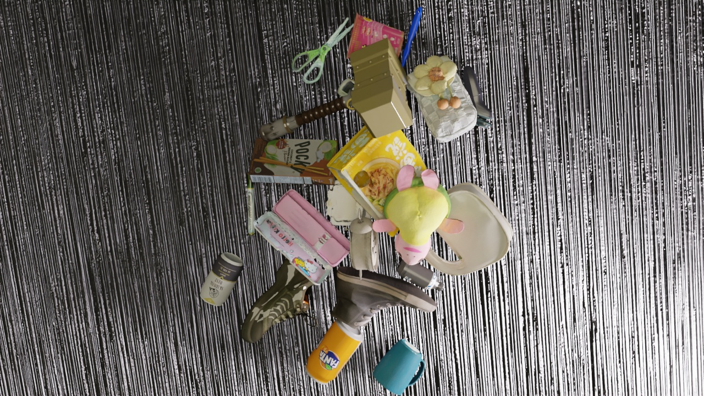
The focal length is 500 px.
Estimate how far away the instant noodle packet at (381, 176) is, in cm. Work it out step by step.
Edge pixels: (349, 194), (406, 137)
Real span across the view ≈ 17.3 cm
Apparent span = √((406 - 349)² + (194 - 137)²) = 81 px
Distance = focal length × real span / apparent span = 500 × 17.3 / 81 = 106.8 cm
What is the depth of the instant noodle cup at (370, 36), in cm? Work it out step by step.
Edge pixels: (350, 35), (403, 35)
Real span across the view ≈ 11.4 cm
Apparent span = 403 - 350 = 53 px
Distance = focal length × real span / apparent span = 500 × 11.4 / 53 = 107.5 cm
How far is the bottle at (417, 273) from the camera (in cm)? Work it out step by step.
Edge pixels: (399, 264), (443, 287)
Real span across the view ≈ 11.4 cm
Apparent span = √((443 - 399)² + (287 - 264)²) = 50 px
Distance = focal length × real span / apparent span = 500 × 11.4 / 50 = 114.0 cm
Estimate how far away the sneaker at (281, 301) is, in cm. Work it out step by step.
Edge pixels: (301, 272), (251, 342)
Real span across the view ≈ 19.7 cm
Apparent span = √((301 - 251)² + (342 - 272)²) = 86 px
Distance = focal length × real span / apparent span = 500 × 19.7 / 86 = 114.5 cm
